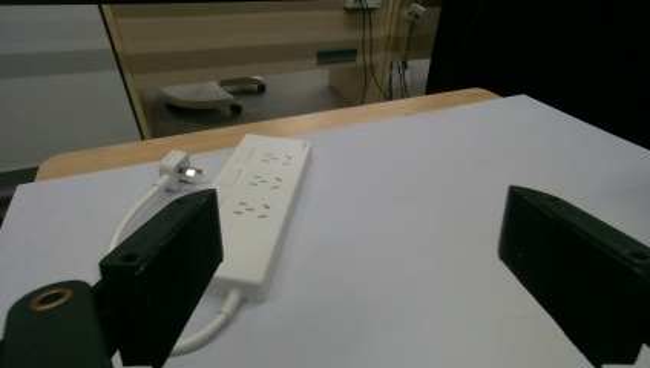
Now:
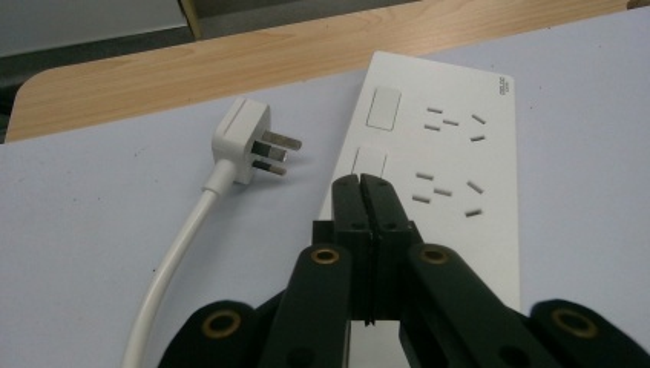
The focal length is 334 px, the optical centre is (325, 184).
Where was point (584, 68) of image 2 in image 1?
[360, 141]
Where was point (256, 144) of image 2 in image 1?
[181, 169]
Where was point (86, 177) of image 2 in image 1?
[88, 192]
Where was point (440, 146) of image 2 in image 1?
[267, 166]
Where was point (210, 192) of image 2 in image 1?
[157, 186]
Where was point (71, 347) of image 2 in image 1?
[79, 252]
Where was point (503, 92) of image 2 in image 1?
[303, 147]
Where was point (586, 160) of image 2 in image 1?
[348, 176]
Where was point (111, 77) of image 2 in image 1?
[100, 156]
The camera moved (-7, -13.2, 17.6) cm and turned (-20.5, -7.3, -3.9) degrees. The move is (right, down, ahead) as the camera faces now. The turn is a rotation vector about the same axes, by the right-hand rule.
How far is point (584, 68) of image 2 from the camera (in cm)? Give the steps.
Same point in image 1: (360, 141)
Lens distortion: small
Without the rotation = (360, 141) rotated by (20.5, 7.3, 3.9) degrees = (419, 9)
Parallax in x = 419 - 584 = -165 px
Pixels from centre = 419 - 325 = 94 px
Depth = (focal length * move right - pixels from centre * move ahead) / parallax = (334 * (-7) - 94 * 17.6) / (-165) = (-2338 - 1654.4) / (-165) = -3992.4 / (-165) = 24.2 cm
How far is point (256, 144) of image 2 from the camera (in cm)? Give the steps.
Same point in image 1: (181, 169)
Lens distortion: small
Without the rotation = (181, 169) rotated by (20.5, 7.3, 3.9) degrees = (225, 36)
Parallax in y = 36 - 144 = -108 px
Pixels from centre = 36 - 184 = -148 px
Depth = (focal length * move down - pixels from centre * move ahead) / parallax = (334 * (-13.2) - (-148) * 17.6) / (-108) = (-4408.8 - (-2604.8)) / (-108) = -1804 / (-108) = 16.7 cm
